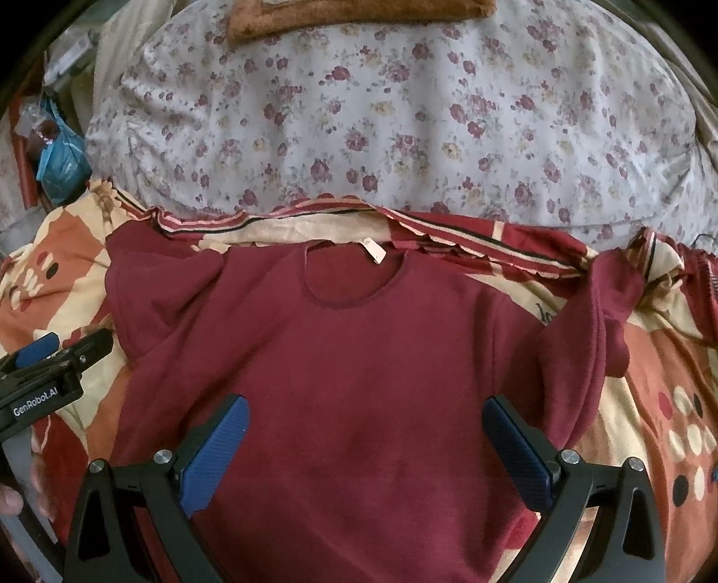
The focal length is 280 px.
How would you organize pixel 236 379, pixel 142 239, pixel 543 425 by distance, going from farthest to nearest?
1. pixel 142 239
2. pixel 236 379
3. pixel 543 425

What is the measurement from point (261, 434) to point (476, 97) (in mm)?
424

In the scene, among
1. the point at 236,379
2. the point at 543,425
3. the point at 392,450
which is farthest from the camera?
the point at 236,379

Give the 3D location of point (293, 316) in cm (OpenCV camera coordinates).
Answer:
(-5.6, -0.1, 22.5)

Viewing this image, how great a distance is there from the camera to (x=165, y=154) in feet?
1.10

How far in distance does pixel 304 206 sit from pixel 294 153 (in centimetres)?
7.6

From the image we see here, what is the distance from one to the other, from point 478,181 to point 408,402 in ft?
0.89

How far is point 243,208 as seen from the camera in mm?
354

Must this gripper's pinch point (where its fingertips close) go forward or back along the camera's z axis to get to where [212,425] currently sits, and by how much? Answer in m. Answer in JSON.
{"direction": "back", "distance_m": 0.045}

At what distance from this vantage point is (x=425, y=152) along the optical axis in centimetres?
28.5

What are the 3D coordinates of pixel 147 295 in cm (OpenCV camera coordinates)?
(-19.6, -2.0, 19.8)

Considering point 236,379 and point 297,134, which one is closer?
point 236,379

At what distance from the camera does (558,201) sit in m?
0.27

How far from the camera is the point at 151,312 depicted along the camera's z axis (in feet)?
0.65

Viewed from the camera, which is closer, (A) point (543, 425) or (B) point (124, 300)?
(A) point (543, 425)

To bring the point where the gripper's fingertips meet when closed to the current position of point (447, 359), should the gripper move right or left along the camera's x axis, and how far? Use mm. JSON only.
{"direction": "right", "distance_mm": 63}

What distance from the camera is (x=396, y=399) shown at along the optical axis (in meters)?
0.18

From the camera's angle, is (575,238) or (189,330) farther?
(575,238)

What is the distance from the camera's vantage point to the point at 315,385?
18.6cm

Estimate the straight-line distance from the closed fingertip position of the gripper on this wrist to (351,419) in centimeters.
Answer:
5.0

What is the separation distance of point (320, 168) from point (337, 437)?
0.31 meters

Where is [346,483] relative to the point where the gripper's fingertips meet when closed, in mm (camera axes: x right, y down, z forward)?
(-10, 59, 10)

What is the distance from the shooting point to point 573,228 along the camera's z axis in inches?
10.85

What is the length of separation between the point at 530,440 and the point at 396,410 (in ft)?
0.35

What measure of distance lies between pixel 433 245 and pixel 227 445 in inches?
11.18

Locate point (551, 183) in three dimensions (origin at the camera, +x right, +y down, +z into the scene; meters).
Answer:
(0.246, -0.174, 0.265)

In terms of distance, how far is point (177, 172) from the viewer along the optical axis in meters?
0.34
